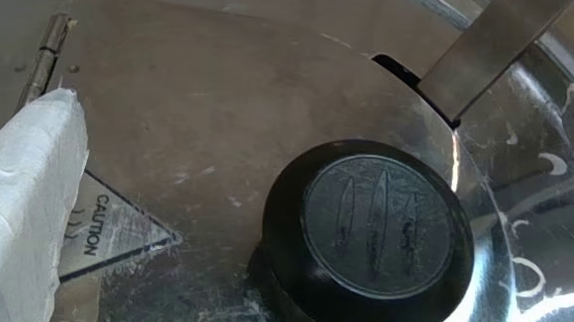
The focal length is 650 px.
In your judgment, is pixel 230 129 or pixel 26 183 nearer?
pixel 26 183

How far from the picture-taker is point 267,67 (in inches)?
7.30

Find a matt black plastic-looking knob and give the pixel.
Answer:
(373, 244)

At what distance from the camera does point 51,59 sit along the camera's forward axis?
0.175 meters

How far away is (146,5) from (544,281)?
0.134 meters

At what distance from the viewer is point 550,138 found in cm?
19.1

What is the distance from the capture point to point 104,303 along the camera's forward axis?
14.3 centimetres

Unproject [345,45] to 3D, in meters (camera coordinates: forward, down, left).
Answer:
(0.195, -0.035, -0.018)

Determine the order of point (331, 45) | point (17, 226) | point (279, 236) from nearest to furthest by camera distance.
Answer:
point (17, 226)
point (279, 236)
point (331, 45)

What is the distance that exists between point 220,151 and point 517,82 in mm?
97

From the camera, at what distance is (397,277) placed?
131 millimetres

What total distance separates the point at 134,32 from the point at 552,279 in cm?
13.2

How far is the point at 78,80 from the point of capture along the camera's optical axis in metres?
0.172

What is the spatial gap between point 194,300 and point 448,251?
0.189 ft

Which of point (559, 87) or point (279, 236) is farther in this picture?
point (559, 87)

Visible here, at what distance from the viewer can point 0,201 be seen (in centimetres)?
9.3

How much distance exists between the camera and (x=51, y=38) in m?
0.178

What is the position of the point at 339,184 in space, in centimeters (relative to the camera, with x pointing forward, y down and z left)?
(14.0, 0.5, -1.1)
